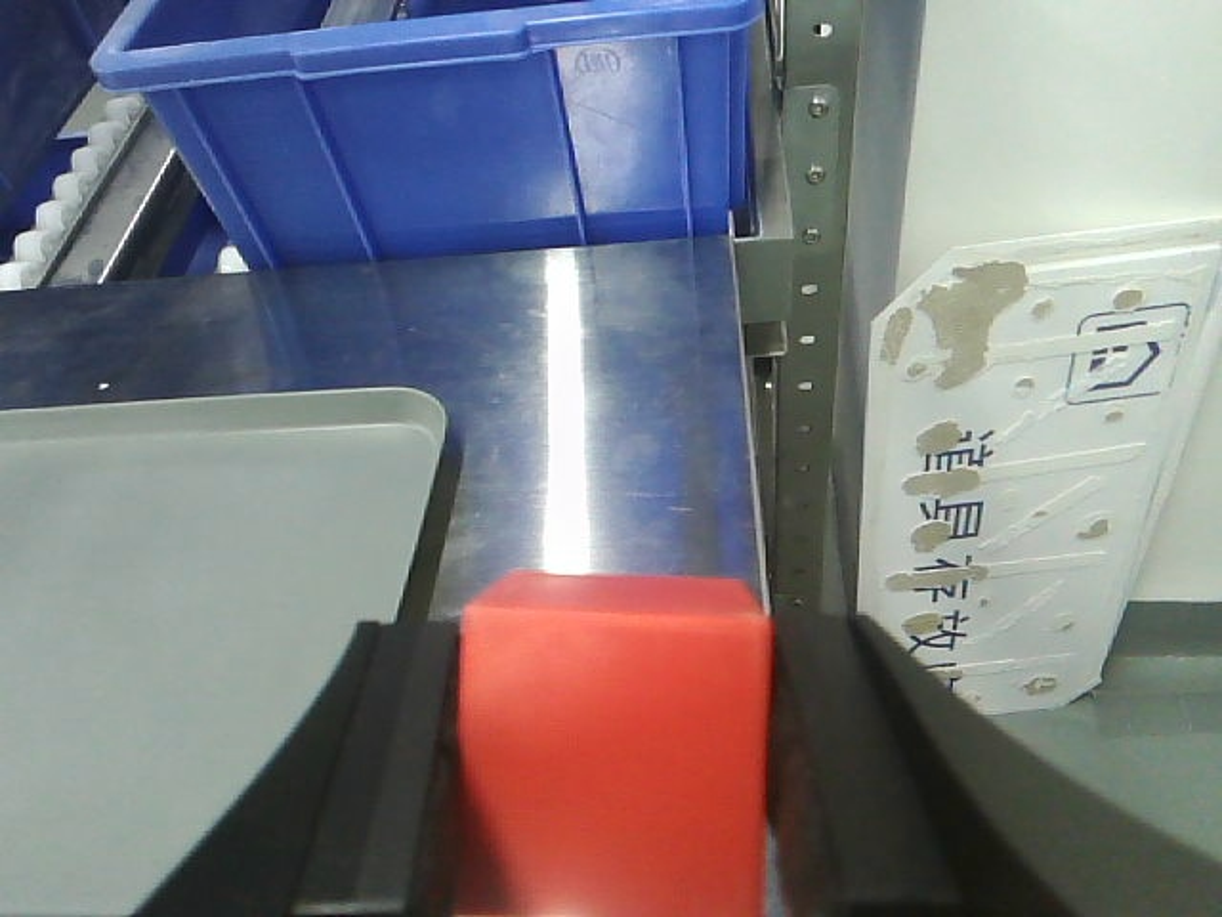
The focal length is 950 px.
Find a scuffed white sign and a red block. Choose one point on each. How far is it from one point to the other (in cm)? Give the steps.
Scuffed white sign: at (1012, 461), depth ≈ 94.6 cm
Red block: at (615, 709), depth ≈ 9.9 cm
Difference across the image ≈ 39.7 cm
Depth difference = 94.6 - 9.9 = 84.7 cm
Straight-line distance = √(difference across the image² + depth difference²) = √(39.7² + 84.7²) = 93.5 cm
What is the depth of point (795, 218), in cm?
71.6
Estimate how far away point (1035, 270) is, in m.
0.809
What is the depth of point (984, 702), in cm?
120.6
